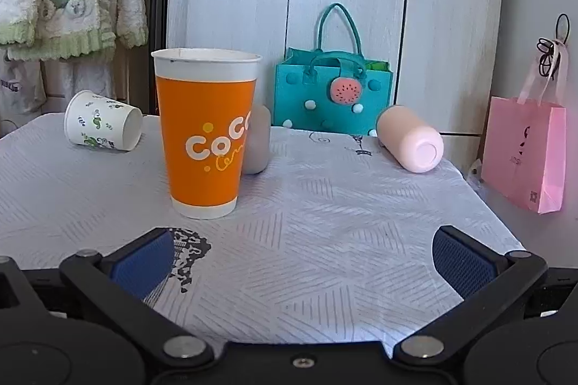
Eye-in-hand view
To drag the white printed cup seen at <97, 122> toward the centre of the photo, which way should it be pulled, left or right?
right
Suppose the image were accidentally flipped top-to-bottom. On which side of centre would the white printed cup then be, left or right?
left
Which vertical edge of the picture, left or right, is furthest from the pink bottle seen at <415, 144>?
left
